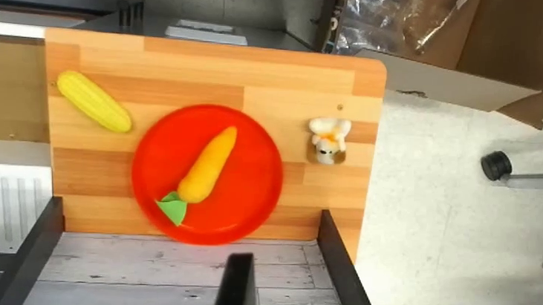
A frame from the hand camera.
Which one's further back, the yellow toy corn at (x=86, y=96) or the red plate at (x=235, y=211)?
the red plate

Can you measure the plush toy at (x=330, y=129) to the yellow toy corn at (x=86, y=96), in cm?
27 cm

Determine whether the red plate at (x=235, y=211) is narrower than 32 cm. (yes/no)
yes

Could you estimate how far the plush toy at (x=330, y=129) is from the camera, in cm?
63 cm

